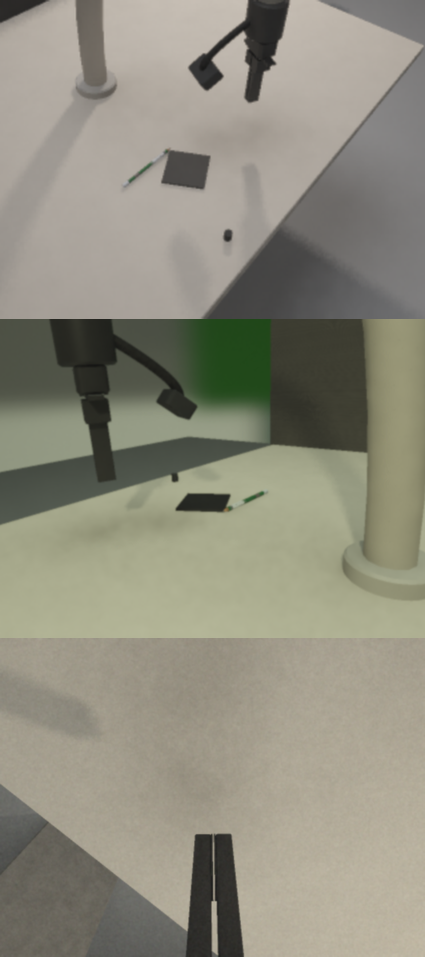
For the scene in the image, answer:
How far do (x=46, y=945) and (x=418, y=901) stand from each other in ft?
4.253

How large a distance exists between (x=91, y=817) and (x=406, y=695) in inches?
11.13

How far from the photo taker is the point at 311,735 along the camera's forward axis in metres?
0.169

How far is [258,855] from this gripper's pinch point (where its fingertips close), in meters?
0.144

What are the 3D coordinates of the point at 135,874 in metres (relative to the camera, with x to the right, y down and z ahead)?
(-0.099, 0.099, 0.281)

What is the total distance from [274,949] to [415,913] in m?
0.233

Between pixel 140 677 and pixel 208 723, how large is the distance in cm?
5.5

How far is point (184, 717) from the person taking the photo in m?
0.163

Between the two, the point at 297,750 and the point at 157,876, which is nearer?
the point at 297,750

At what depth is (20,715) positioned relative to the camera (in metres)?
0.165

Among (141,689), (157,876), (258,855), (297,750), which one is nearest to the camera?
(141,689)

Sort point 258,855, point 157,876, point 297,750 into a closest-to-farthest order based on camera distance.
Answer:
point 297,750, point 258,855, point 157,876

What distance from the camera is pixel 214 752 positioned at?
0.179 metres

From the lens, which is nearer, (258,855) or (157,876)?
(258,855)

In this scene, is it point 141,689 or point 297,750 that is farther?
point 297,750

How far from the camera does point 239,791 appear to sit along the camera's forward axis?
20.1 centimetres

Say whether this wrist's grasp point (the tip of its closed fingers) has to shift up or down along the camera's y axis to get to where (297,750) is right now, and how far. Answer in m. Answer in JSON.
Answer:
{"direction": "up", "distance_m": 0.067}

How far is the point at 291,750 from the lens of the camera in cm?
17.6

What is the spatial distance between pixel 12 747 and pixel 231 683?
7.29 inches

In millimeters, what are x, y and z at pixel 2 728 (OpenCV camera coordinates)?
(-165, -54, 171)

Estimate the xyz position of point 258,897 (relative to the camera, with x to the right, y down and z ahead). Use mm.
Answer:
(65, 140, 306)

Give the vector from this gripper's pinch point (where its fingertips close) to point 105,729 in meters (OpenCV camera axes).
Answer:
(-0.084, -0.081, 0.045)

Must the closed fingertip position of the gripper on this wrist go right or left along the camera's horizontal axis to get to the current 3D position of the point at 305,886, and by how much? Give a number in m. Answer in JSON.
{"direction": "right", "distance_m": 0.123}

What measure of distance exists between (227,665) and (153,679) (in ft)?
0.166

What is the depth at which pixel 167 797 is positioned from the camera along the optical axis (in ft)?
0.681

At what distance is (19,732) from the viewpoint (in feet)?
0.567

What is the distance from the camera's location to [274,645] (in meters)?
0.136
